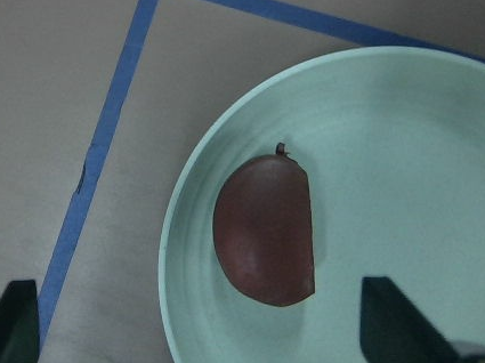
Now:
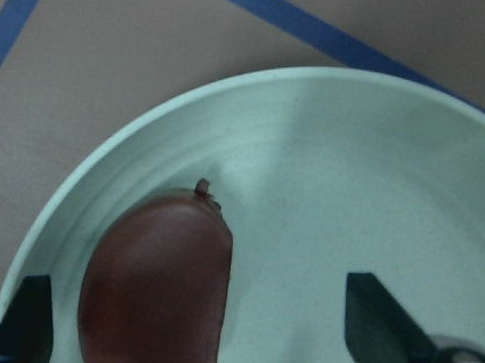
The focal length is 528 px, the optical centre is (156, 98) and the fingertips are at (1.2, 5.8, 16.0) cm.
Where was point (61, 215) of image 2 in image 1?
[189, 184]
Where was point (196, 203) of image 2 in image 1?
[278, 157]
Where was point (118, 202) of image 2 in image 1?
[224, 173]
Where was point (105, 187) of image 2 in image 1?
[214, 163]
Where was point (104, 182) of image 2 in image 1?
[213, 159]
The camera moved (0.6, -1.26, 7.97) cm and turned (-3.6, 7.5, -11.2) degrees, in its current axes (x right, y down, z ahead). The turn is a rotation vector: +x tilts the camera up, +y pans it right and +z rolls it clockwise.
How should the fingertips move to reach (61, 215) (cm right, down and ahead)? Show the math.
Match in image 1: (189, 184)
Lens distortion: small
Corrected for the turn = (189, 184) rotated by (3.6, -7.5, 11.2) degrees = (106, 149)
Shift in y = 149 - 215 = -66 px
Pixels from centre = 149 - 98 = 51 px
Depth = (focal length × move down - pixels from centre × move ahead) / shift = (528 × (-1.26) - 51 × 7.97) / (-66) = (-665.28 - 406.47) / (-66) = -1071.75 / (-66) = 16.2 cm
Right of the camera = (x - centre x) × depth / focal length = (61 - 156) × 16.2 / 528 = -2.9 cm
Down from the camera = (y - centre y) × depth / focal length = (215 - 98) × 16.2 / 528 = 3.6 cm
Offset = (right, down, depth) - fingertips = (-2.9, 3.6, 16.2) - (1.2, 5.8, 16.0) = (-4.1, -2.2, 0.2) cm
Between the fingers? no
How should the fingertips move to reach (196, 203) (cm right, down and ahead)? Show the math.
Match in image 1: (278, 157)
Lens distortion: small
Corrected for the turn = (278, 157) rotated by (3.6, -7.5, 11.2) degrees = (197, 138)
Shift in y = 138 - 203 = -65 px
Pixels from centre = 138 - 98 = 40 px
Depth = (focal length × move down - pixels from centre × move ahead) / shift = (528 × (-1.26) - 40 × 7.97) / (-65) = (-665.28 - 318.8) / (-65) = -984.08 / (-65) = 15.1 cm
Right of the camera = (x - centre x) × depth / focal length = (196 - 156) × 15.1 / 528 = 1.1 cm
Down from the camera = (y - centre y) × depth / focal length = (203 - 98) × 15.1 / 528 = 3.0 cm
Offset = (right, down, depth) - fingertips = (1.1, 3.0, 15.1) - (1.2, 5.8, 16.0) = (-0.1, -2.8, -0.9) cm
Between the fingers? no
